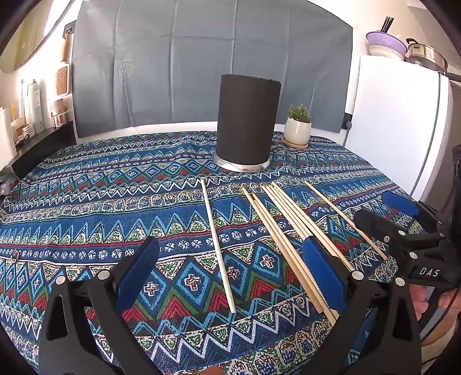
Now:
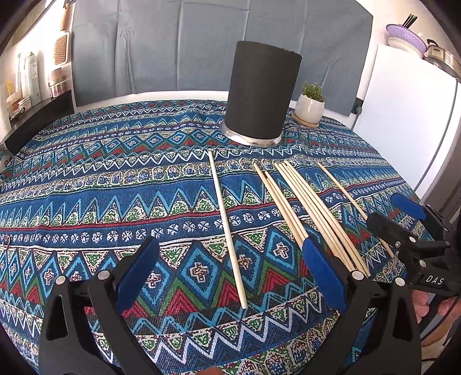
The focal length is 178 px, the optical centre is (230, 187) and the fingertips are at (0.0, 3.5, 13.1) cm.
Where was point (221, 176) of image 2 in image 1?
[212, 201]
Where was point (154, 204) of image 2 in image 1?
[153, 227]
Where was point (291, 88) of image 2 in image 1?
[274, 114]
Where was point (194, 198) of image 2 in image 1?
[188, 221]
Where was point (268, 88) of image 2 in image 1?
[251, 118]
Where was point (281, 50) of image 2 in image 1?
[261, 80]
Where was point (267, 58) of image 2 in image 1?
[249, 89]
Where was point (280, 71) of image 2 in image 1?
[260, 101]
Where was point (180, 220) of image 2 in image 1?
[176, 239]
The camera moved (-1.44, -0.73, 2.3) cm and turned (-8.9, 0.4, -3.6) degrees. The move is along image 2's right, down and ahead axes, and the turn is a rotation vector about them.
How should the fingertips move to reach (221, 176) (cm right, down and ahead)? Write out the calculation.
Same point in image 1: (212, 201)
Lens distortion: small
Without the rotation = (212, 201) rotated by (8.9, -0.4, 3.6) degrees = (211, 172)
Parallax in x = 211 - 221 = -10 px
Pixels from centre = 211 - 230 = -19 px
Depth = (focal length · move right - pixels from centre · move ahead) / parallax = (178 · (-1.44) - (-19) · 2.3) / (-10) = (-256.32 - (-43.7)) / (-10) = -212.62 / (-10) = 21.3 cm
Right of the camera = (x - centre x) · depth / focal length = (221 - 230) · 21.3 / 178 = -1.1 cm
Down from the camera = (y - centre y) · depth / focal length = (176 - 187) · 21.3 / 178 = -1.3 cm
Offset = (right, down, depth) - fingertips = (-1.1, -1.3, 21.3) - (0.0, 3.5, 13.1) = (-1.1, -4.8, 8.2) cm
Would the fingertips close on that exact spot? no
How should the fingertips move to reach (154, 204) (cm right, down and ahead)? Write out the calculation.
Same point in image 1: (153, 227)
Lens distortion: too large to triangulate
Depth ≈ 16.6 cm
Right of the camera ≈ -7.5 cm
Down from the camera ≈ 1.7 cm
Offset = (right, down, depth) - fingertips = (-7.5, 1.7, 16.6) - (0.0, 3.5, 13.1) = (-7.5, -1.8, 3.5) cm
Would the fingertips close on that exact spot? no
